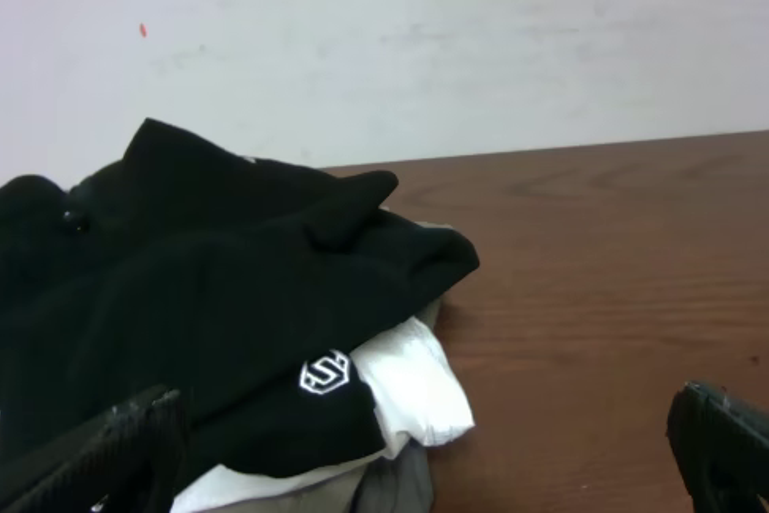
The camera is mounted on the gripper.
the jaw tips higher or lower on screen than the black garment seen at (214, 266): lower
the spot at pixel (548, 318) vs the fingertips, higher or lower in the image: higher
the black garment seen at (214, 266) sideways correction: left 8 centimetres
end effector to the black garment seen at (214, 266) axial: 9 centimetres
